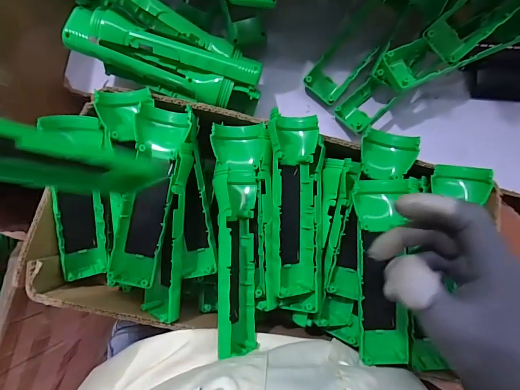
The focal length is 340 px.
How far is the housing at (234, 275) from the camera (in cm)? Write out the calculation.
Edge pixels: (228, 168), (228, 357)
Real span ≈ 16.6 cm
Apparent span = 357 - 168 = 189 px
Distance = focal length * real span / apparent span = 340 * 16.6 / 189 = 29.9 cm
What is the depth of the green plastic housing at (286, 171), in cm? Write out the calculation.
Edge pixels: (294, 117), (302, 294)
Real span ≈ 16.0 cm
Apparent span = sqrt((302 - 294)^2 + (294 - 117)^2) = 177 px
Distance = focal length * real span / apparent span = 340 * 16.0 / 177 = 30.7 cm
